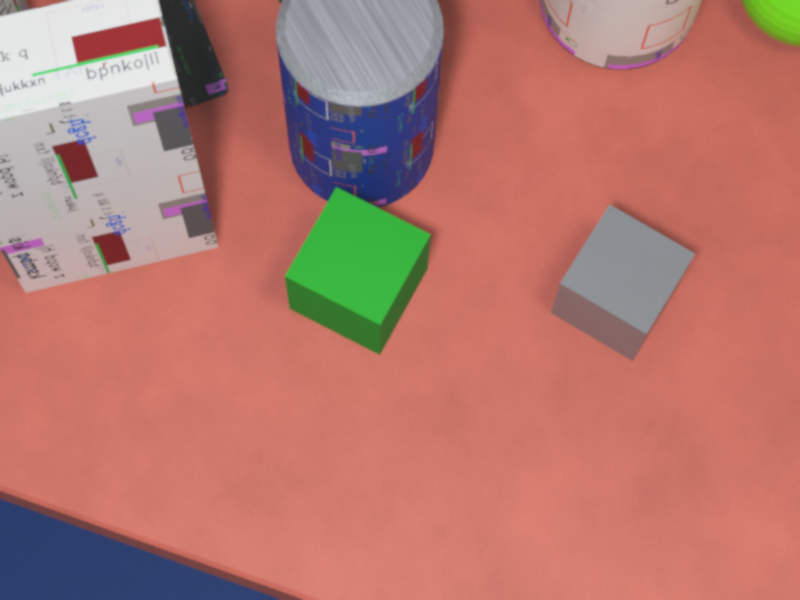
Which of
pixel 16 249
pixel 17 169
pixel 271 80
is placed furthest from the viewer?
pixel 271 80

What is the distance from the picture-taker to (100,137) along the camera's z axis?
66.9 cm

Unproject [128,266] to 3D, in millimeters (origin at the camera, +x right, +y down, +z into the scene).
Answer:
(-120, -15, 803)

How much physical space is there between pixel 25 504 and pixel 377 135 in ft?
0.743

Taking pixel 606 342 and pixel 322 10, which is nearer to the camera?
pixel 322 10

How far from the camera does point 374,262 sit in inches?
29.94

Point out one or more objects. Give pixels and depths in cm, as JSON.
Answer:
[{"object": "can", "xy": [360, 93], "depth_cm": 70.1}]

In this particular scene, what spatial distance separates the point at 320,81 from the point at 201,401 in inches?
6.48

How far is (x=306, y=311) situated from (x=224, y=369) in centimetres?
4.4

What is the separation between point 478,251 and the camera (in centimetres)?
81.1

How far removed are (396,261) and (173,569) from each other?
36.99 inches

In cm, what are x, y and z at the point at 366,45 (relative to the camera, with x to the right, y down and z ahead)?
(-1.3, -9.9, 70.7)

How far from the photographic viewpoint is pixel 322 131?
2.417 feet

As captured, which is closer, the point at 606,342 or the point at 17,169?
the point at 17,169

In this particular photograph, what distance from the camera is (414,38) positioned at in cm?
70.8

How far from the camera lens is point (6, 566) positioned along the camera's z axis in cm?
163.9

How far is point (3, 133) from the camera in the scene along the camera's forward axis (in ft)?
2.118

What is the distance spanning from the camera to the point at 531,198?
81.9 centimetres
